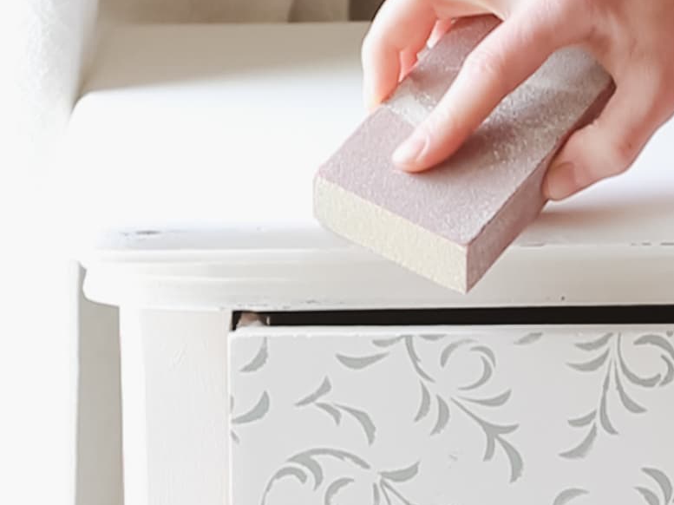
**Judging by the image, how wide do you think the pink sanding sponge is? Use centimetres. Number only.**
5.7

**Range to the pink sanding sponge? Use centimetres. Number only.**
75.9

